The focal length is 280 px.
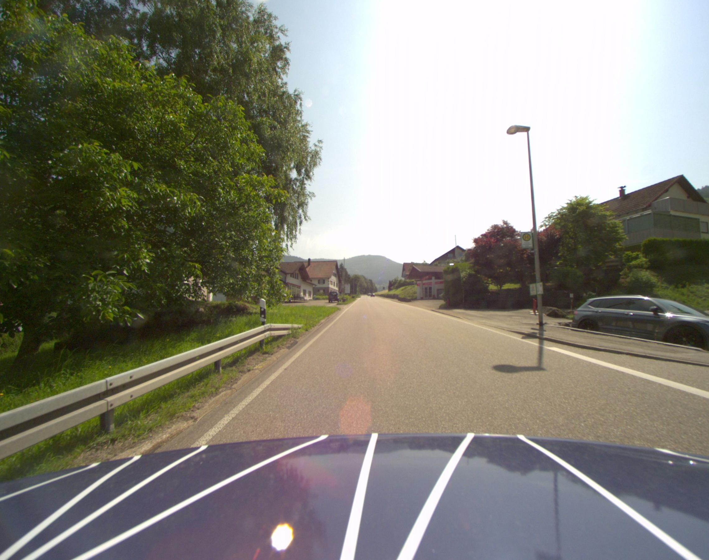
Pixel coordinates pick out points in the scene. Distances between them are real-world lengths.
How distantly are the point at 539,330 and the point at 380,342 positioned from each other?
6.18 meters

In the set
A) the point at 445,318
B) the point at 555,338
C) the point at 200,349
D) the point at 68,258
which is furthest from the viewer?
the point at 445,318

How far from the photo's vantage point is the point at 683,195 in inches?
1130

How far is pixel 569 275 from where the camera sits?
19.9 meters

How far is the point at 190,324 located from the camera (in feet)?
43.9

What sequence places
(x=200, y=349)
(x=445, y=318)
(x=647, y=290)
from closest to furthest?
(x=200, y=349), (x=445, y=318), (x=647, y=290)

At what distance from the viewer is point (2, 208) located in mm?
5764

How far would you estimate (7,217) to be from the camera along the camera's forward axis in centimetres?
609

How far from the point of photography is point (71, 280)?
5.20 metres

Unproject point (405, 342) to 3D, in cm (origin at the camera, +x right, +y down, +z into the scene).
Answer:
(163, 196, 873)

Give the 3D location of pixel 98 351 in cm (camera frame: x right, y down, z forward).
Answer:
(-1027, 290, 1219)

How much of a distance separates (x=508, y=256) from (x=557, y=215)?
639cm

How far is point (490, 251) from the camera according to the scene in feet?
74.5

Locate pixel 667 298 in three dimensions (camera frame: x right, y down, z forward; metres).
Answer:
(20.23, 1.21, 16.83)

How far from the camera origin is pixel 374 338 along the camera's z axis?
9587 millimetres

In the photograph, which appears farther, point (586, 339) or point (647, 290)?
point (647, 290)

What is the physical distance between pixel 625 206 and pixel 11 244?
4372 centimetres

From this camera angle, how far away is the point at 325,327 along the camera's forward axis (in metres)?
13.0

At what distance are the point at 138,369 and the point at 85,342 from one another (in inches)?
394

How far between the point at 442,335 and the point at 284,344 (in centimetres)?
538

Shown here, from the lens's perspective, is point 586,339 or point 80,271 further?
point 586,339

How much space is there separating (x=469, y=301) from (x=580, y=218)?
10.6m
